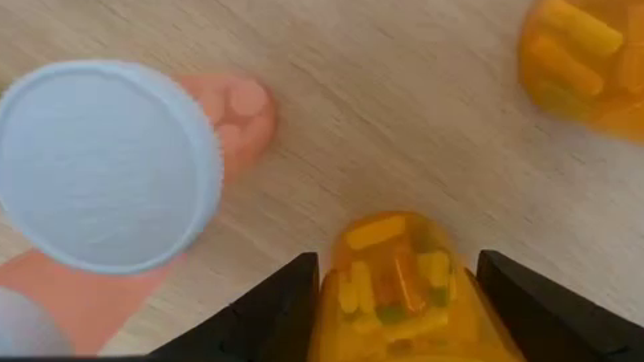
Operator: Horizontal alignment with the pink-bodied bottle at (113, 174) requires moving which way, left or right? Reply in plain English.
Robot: Relative to my fingers, the pink-bodied bottle at (113, 174) is on my left.
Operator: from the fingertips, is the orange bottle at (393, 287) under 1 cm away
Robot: nope
